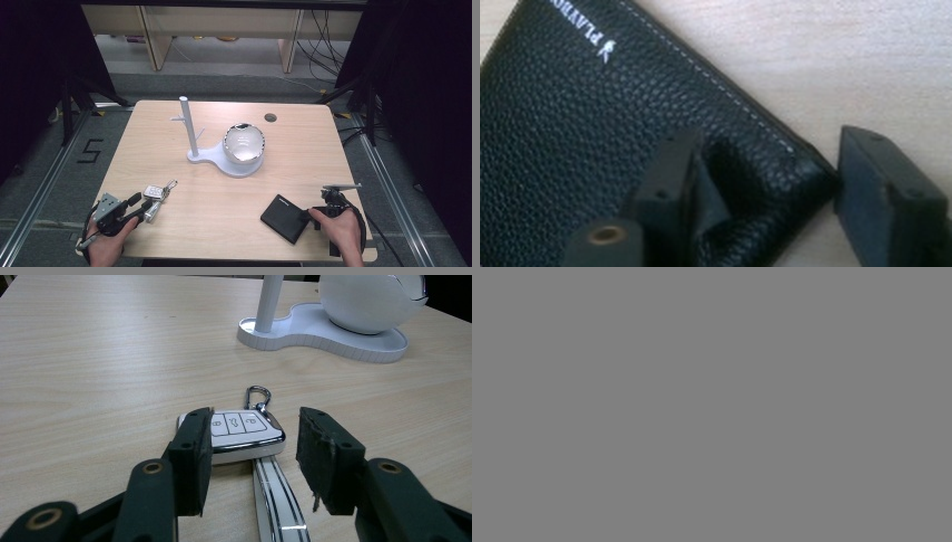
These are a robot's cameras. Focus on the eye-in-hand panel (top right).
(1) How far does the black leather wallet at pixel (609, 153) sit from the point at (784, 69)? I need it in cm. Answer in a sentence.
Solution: The direct distance between the point at (784, 69) and the black leather wallet at pixel (609, 153) works out to 5.1 centimeters.
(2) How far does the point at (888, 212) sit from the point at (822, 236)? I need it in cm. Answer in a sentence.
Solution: The direct distance between the point at (822, 236) and the point at (888, 212) works out to 4.9 centimeters.
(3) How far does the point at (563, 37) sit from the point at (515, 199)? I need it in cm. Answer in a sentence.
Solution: The direct distance between the point at (515, 199) and the point at (563, 37) works out to 5.5 centimeters.
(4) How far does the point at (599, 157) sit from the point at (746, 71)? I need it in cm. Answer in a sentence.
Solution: The direct distance between the point at (746, 71) and the point at (599, 157) works out to 4.6 centimeters.
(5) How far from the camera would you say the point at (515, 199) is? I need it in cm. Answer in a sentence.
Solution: Along the camera's viewing axis, the point at (515, 199) is 14.4 centimeters out.
